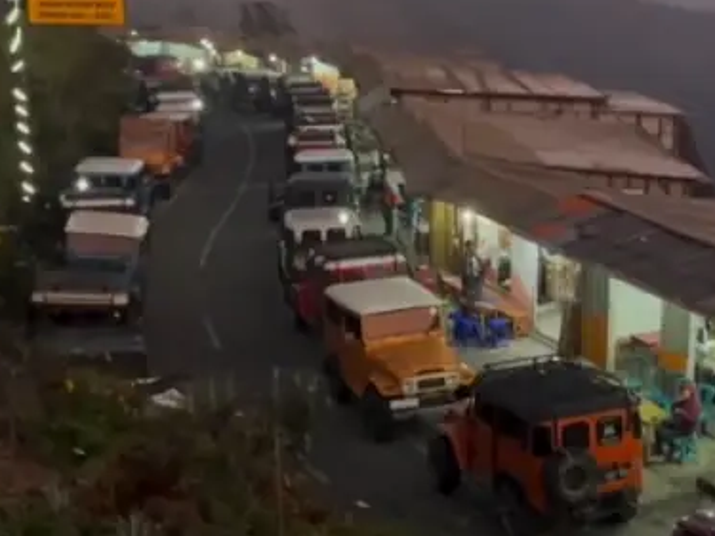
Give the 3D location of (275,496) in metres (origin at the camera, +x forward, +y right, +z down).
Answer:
(13.09, -0.78, 2.21)

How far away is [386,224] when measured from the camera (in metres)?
39.2

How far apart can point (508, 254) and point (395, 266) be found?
169 inches

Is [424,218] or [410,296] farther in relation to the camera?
[424,218]

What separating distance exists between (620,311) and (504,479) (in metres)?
7.42

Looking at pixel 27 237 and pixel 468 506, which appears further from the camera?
pixel 27 237

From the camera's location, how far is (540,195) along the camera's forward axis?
27.3 m

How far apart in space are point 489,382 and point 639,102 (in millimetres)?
35929

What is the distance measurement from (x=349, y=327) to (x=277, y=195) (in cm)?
1851

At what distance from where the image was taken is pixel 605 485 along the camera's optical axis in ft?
57.7

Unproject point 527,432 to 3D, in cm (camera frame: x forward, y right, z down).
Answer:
(1764, 226, 218)

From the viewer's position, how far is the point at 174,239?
38.8 m

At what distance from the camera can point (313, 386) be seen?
24852mm

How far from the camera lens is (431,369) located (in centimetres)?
2199

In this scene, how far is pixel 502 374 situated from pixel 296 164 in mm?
21978

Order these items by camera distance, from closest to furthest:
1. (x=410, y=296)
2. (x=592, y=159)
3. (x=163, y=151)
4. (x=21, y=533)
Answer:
1. (x=21, y=533)
2. (x=410, y=296)
3. (x=592, y=159)
4. (x=163, y=151)

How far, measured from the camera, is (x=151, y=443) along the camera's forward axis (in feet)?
47.1

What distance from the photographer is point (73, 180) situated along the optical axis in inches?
1464

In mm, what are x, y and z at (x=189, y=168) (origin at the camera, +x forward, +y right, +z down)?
(49213, -6098, -3638)

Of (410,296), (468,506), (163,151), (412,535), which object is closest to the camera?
(412,535)

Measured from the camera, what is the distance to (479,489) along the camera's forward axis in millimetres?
19284

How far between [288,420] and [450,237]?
14297mm

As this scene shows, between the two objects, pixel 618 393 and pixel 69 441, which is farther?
pixel 618 393
